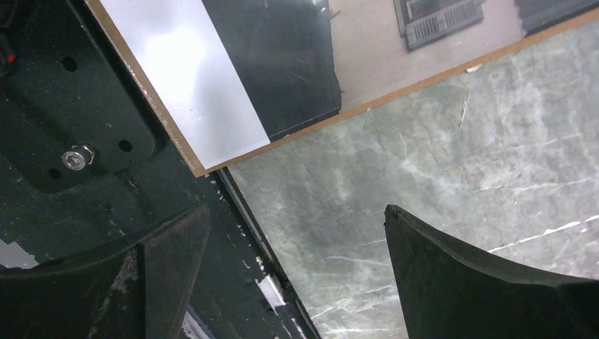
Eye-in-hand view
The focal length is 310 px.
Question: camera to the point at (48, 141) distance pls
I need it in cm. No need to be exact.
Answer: 14

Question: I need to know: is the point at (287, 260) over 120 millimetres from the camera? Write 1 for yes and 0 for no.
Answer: 1

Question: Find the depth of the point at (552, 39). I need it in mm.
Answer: 146

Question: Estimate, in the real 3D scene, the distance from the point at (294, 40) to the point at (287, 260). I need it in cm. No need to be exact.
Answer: 13

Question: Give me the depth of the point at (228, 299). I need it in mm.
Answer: 207

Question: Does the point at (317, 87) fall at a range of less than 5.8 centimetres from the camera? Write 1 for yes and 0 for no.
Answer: 0

